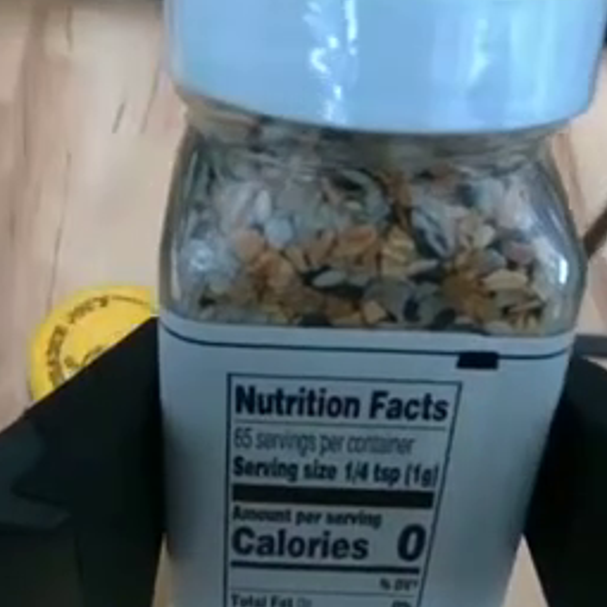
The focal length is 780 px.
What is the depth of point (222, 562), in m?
0.086
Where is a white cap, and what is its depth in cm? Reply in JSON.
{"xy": [367, 27], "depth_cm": 6.3}
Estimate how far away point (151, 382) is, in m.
0.084
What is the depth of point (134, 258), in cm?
36.4
